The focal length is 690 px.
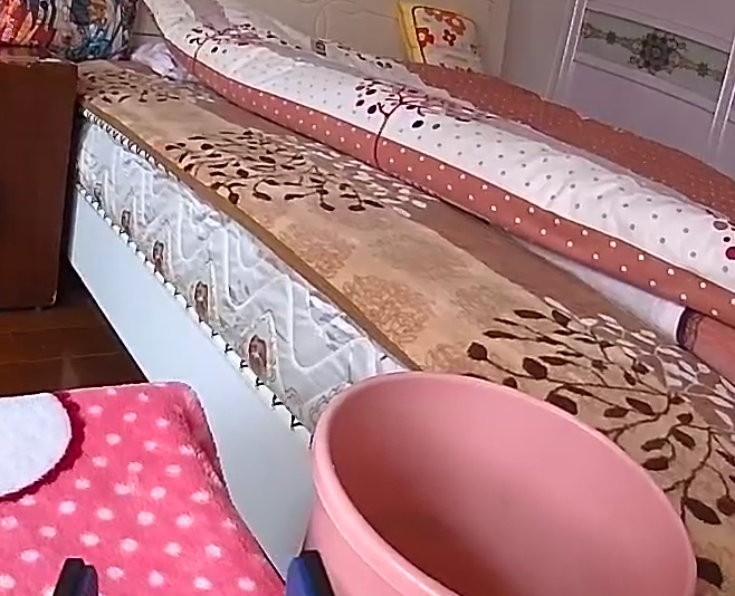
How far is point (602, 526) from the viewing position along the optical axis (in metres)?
0.414

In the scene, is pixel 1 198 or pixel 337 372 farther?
pixel 1 198

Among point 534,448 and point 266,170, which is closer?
point 534,448

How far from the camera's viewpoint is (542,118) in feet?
5.930

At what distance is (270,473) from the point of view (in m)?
0.792

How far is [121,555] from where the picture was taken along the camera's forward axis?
26.3 centimetres

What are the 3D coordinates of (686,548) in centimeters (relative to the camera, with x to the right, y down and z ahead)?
(18.4, 12.7, 33.5)

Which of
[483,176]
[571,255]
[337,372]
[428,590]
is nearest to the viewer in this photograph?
[428,590]

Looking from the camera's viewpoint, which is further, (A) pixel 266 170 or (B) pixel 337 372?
(A) pixel 266 170

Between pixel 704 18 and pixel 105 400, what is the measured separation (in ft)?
9.705

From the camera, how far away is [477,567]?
469 millimetres

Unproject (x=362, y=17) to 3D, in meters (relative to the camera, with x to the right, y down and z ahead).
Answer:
(0.026, -0.948, 2.204)

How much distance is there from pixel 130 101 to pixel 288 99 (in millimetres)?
315

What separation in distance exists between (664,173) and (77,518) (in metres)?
1.559

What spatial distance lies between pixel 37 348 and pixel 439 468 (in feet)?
3.423

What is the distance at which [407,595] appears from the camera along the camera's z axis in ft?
0.848

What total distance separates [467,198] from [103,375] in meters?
0.764

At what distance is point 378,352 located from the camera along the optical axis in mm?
642

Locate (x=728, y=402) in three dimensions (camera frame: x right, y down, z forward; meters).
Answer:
(0.350, 0.082, 0.587)

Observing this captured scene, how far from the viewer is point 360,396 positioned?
39.0 cm

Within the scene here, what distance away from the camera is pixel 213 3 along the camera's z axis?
5.166 ft

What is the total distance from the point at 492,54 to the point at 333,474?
103.06 inches

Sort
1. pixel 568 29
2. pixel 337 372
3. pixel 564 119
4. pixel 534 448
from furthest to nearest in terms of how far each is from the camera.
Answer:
pixel 568 29
pixel 564 119
pixel 337 372
pixel 534 448
